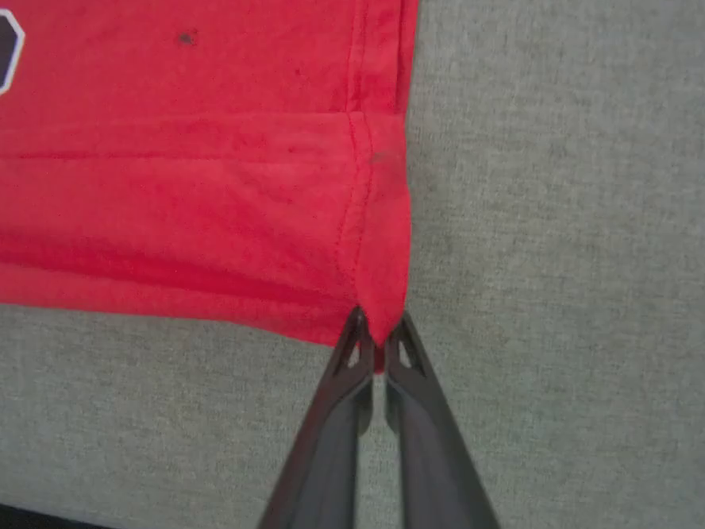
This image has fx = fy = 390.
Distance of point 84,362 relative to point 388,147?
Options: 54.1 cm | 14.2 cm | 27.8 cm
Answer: 14.2 cm
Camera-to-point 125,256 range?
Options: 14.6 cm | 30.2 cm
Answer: 14.6 cm
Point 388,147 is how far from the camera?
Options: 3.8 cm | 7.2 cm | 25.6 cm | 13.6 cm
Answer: 13.6 cm
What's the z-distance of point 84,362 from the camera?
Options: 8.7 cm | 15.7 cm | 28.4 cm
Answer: 15.7 cm
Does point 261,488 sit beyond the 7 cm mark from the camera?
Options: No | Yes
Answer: Yes
